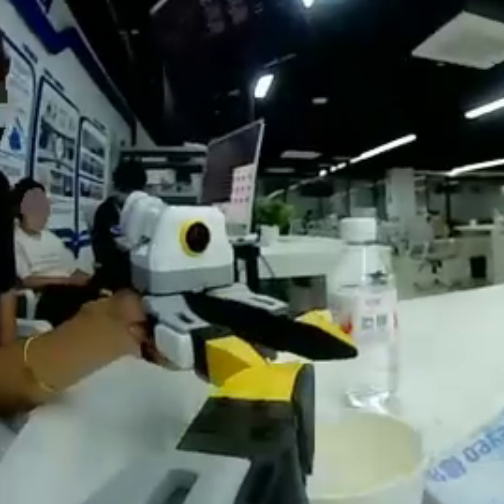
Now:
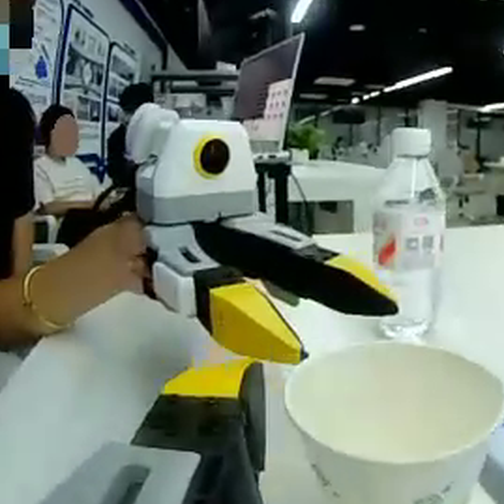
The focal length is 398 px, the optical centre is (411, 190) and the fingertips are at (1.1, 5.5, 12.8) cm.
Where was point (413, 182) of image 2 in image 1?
[364, 266]
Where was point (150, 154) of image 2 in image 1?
[142, 235]
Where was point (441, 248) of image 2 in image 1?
[395, 324]
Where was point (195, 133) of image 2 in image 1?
[180, 218]
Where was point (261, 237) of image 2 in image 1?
[242, 302]
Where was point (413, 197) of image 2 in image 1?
[364, 280]
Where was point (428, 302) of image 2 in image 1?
[387, 374]
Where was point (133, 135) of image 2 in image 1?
[127, 220]
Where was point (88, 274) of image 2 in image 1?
[88, 339]
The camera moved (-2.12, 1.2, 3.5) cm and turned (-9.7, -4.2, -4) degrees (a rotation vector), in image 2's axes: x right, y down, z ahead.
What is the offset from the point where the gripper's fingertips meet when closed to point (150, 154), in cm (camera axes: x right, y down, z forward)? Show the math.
Same point in image 1: (142, 235)
Lens distortion: too large to triangulate
Estimated depth ≈ 21.3 cm
Right of the camera ≈ -16.6 cm
Down from the camera ≈ -2.3 cm
From the fingertips = (right, down, depth) - fingertips = (-16.6, -2.3, 21.3) - (1.1, 5.5, 12.8) = (-17.7, -7.8, 8.5) cm
Between the fingers? no
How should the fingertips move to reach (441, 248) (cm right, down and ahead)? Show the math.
Same point in image 1: (395, 324)
Lens distortion: too large to triangulate
Estimated depth ≈ 33.1 cm
Right of the camera = (x - centre x) × depth / focal length = (441 - 411) × 33.1 / 398 = 2.5 cm
Down from the camera = (y - centre y) × depth / focal length = (248 - 190) × 33.1 / 398 = 4.8 cm
From the fingertips = (right, down, depth) - fingertips = (2.5, 4.8, 33.1) - (1.1, 5.5, 12.8) = (1.4, -0.7, 20.3) cm
Between the fingers? no
